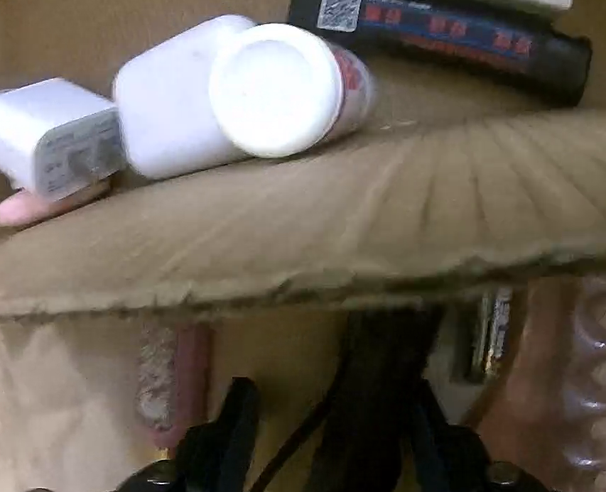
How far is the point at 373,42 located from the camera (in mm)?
99

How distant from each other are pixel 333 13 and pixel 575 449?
0.401 ft

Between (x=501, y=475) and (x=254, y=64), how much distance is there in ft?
0.292

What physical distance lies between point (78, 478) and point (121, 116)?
14.8cm

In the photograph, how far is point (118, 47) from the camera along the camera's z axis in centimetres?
13.4

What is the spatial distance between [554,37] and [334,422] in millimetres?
107

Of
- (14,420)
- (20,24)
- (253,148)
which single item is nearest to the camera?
(253,148)

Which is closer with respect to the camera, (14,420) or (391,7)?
(391,7)

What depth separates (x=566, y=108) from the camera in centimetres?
8.7

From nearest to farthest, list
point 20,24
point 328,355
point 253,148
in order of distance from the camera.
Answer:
point 253,148 < point 328,355 < point 20,24

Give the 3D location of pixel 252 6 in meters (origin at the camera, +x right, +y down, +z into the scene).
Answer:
(-0.016, -0.070, 0.114)

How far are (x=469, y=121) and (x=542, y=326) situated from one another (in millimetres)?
51

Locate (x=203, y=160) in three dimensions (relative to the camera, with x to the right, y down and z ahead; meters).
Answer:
(-0.027, -0.023, 0.115)

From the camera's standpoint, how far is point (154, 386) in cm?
11.8

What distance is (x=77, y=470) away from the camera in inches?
6.01

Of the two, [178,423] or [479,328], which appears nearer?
[479,328]

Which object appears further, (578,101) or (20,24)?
(20,24)

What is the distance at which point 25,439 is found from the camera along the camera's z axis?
0.171m

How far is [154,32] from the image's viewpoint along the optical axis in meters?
0.127

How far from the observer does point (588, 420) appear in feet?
0.265

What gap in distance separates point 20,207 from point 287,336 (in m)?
0.105

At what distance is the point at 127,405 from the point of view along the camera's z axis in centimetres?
13.9

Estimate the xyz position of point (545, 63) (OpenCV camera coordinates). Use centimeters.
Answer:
(5.5, -4.4, 8.4)
